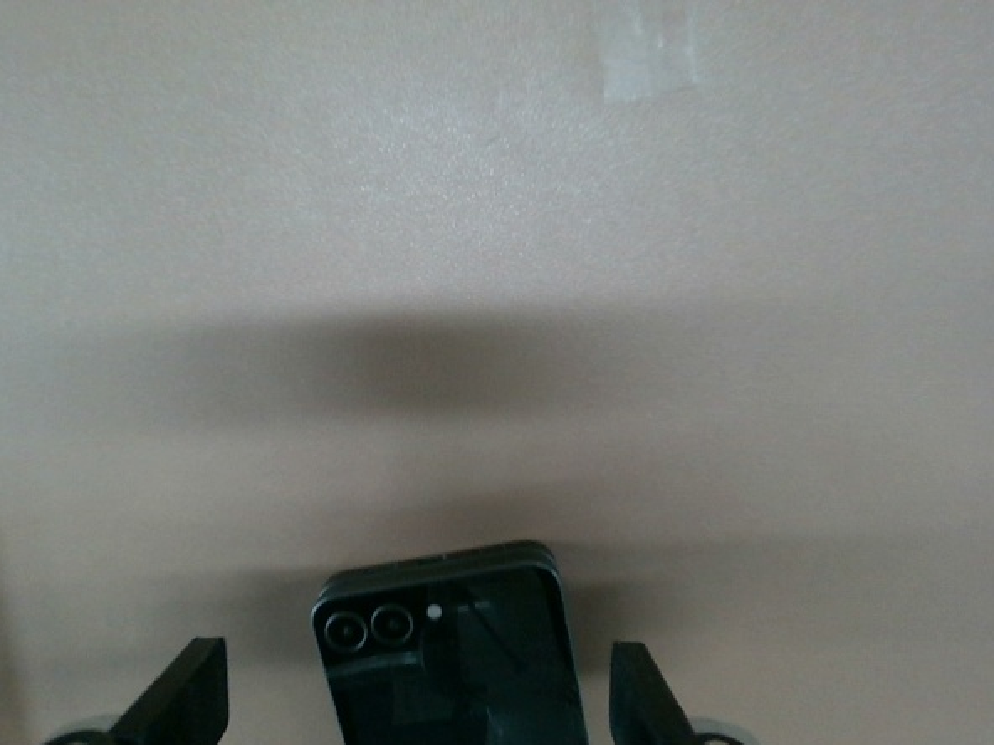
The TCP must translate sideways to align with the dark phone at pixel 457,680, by 1 cm to the right.
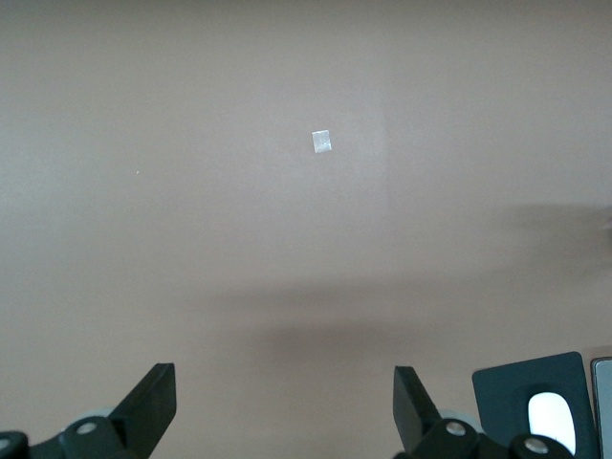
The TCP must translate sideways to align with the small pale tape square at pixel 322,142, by 3 cm to the right.
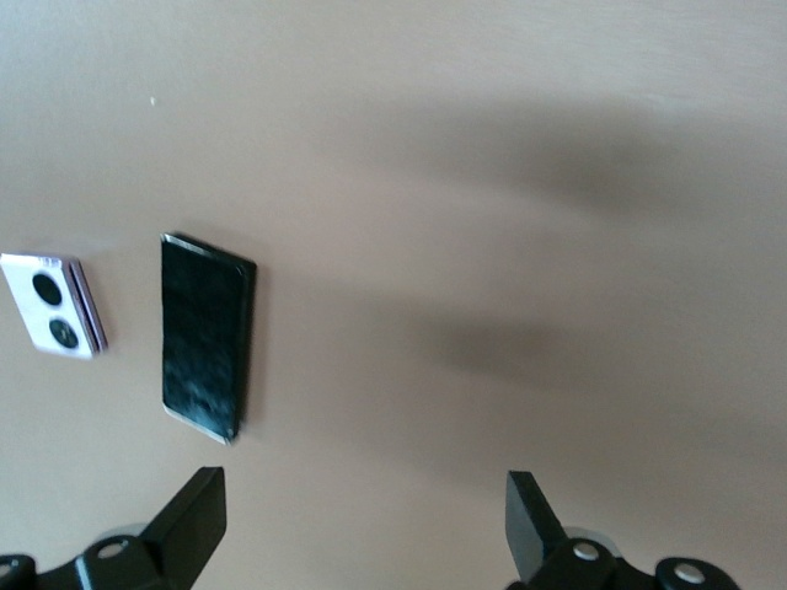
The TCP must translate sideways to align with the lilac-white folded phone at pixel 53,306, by 27 cm to the left.
